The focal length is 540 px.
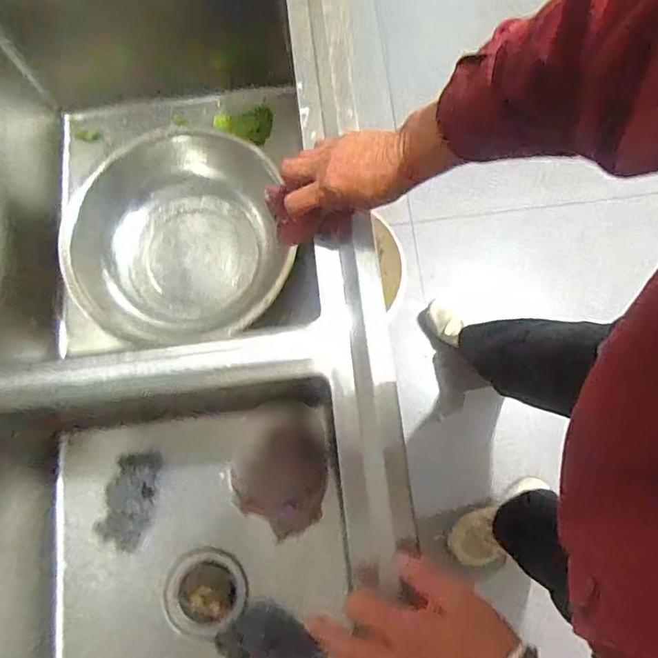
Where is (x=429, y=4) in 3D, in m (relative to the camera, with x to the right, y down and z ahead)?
(0.321, -1.036, 1.712)

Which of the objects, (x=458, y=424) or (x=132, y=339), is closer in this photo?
(x=132, y=339)

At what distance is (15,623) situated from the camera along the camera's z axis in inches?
27.74

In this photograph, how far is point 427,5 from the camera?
1.714 metres

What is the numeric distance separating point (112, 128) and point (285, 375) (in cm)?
63.4

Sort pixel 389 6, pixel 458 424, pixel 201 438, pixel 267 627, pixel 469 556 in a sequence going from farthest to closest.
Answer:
pixel 389 6, pixel 458 424, pixel 469 556, pixel 201 438, pixel 267 627

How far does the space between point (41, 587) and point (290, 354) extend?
0.525m

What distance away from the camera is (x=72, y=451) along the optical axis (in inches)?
30.07

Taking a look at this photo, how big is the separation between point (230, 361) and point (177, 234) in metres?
0.374

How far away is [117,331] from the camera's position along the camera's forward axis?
0.734 meters

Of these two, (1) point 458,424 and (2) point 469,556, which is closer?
(2) point 469,556

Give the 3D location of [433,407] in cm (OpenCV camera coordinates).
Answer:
(25.7, 19.5, 132.0)

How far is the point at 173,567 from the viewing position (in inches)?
28.93

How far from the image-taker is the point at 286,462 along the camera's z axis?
765 millimetres

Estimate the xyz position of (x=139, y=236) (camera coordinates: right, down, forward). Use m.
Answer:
(-0.293, -0.143, 0.830)

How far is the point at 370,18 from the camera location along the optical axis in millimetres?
1719

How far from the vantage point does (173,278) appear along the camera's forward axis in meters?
0.832

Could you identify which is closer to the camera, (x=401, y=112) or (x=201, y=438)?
(x=201, y=438)

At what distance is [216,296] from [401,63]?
4.505 ft

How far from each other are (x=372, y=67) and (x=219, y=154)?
4.013ft

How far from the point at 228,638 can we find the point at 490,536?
68.8 centimetres

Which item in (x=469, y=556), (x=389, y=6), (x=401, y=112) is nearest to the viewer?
(x=469, y=556)

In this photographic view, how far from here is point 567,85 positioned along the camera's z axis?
356mm
